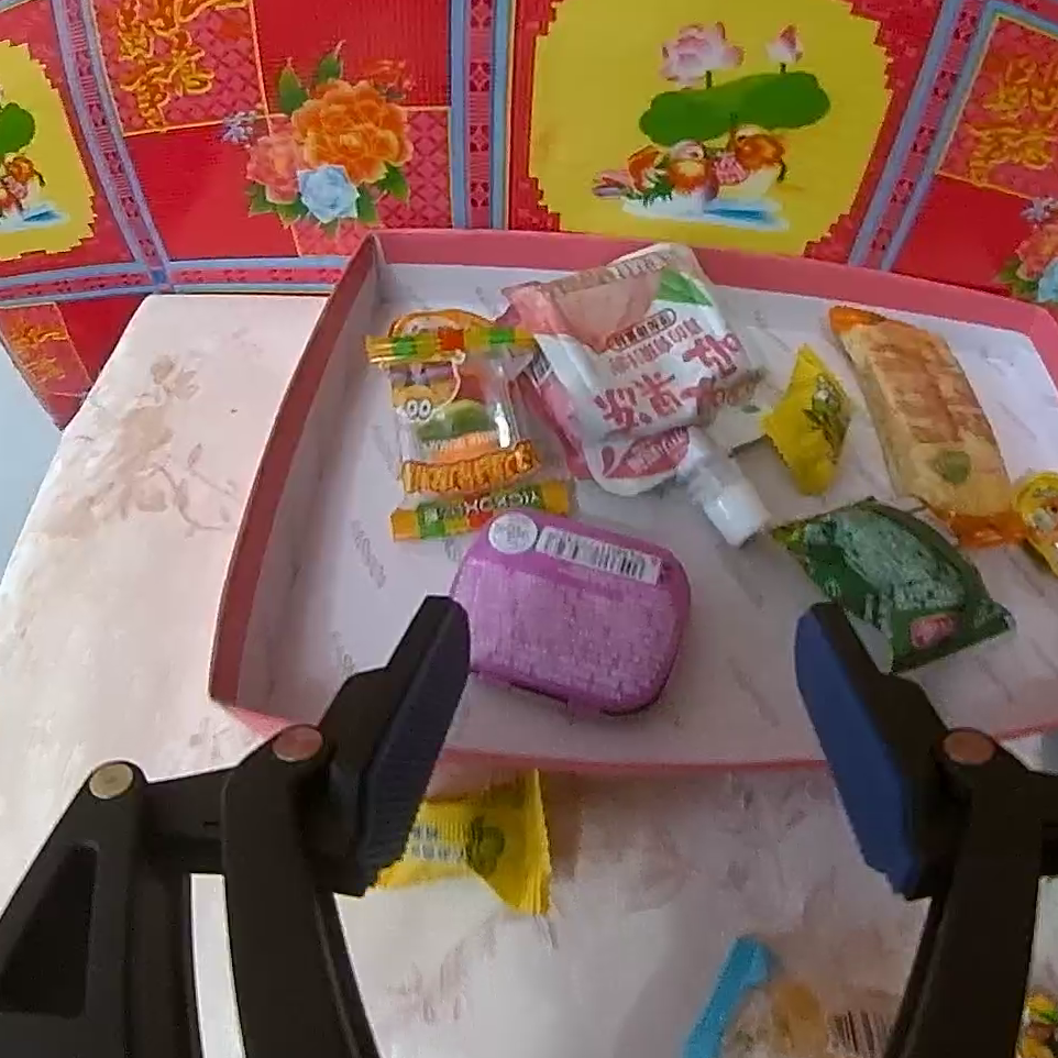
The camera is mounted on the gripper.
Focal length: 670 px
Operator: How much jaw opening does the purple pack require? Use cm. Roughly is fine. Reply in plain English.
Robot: Somewhere near 6 cm.
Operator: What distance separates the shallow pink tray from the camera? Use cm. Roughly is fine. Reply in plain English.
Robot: It's 17 cm away.
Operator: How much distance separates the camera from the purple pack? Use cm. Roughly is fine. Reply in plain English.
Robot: Estimated at 16 cm.
